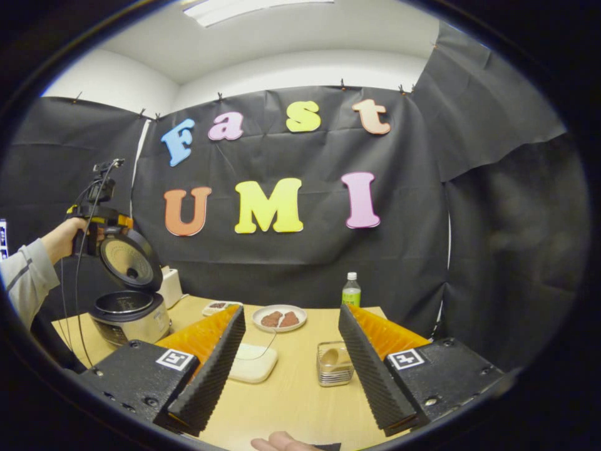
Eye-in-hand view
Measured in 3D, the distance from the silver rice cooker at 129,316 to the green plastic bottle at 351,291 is 670 mm.
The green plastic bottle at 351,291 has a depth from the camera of 621 mm.
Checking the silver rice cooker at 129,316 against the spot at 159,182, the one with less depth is the silver rice cooker at 129,316.
